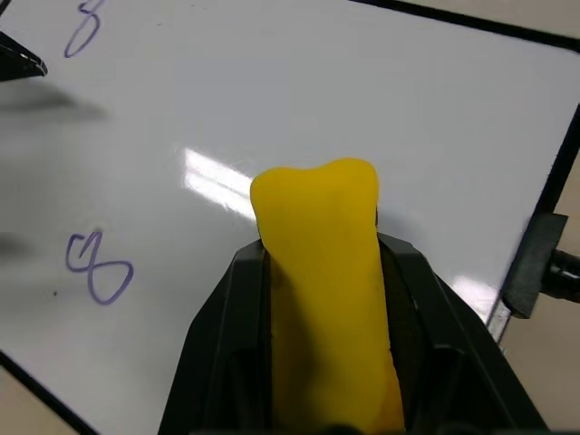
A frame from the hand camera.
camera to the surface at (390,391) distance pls 78 mm.
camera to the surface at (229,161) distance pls 137 mm.
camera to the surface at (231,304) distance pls 71 mm.
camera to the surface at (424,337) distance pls 65 mm.
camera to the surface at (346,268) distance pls 87 mm.
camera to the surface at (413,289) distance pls 73 mm.
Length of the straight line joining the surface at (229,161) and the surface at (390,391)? 95 mm.
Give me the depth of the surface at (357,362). 79 mm.
